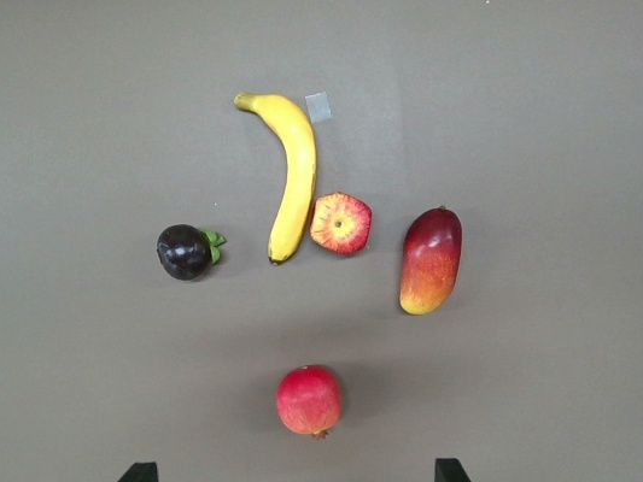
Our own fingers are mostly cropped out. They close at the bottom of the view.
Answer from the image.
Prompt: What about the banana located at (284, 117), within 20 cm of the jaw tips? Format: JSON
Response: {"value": false}

